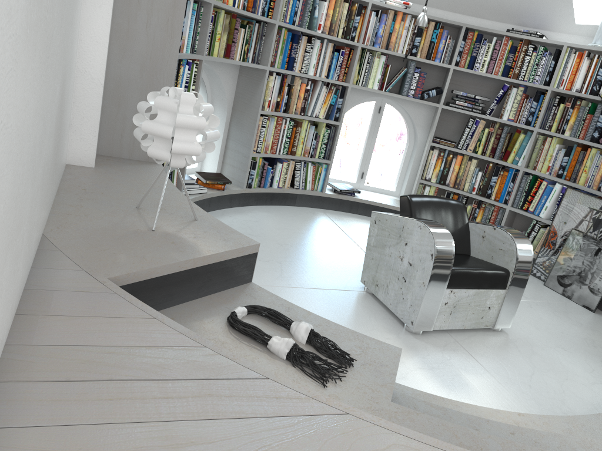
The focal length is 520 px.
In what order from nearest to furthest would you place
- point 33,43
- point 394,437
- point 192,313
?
point 33,43 → point 394,437 → point 192,313

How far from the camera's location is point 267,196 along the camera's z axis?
5004 mm

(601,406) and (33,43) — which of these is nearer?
(33,43)

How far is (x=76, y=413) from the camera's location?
39.7 inches

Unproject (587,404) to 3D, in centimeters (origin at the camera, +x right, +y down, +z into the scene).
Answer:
(155, 106, 283)

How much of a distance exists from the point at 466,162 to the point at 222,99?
8.09 feet

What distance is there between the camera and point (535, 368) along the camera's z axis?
3.09 metres

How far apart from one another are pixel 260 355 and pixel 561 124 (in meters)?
4.13

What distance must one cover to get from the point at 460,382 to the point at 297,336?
1384 millimetres

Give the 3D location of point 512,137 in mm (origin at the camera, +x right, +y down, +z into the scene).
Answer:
(2120, -731, 5227)

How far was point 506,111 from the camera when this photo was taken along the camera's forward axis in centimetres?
499

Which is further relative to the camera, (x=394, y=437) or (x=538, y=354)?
(x=538, y=354)

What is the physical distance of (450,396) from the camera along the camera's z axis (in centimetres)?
261

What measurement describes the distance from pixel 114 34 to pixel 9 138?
194 cm

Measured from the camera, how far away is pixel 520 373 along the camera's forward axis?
9.82 ft

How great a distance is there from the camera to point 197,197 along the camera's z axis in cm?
424

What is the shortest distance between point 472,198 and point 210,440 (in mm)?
4938

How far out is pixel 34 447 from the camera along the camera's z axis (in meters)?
0.91

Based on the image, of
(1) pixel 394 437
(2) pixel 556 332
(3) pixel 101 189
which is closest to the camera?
(1) pixel 394 437

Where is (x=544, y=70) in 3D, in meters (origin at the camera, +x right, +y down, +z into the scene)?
(2.21, -1.27, 4.74)

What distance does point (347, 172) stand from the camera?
106 feet

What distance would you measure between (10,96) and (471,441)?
142 centimetres

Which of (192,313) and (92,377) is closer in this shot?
(92,377)
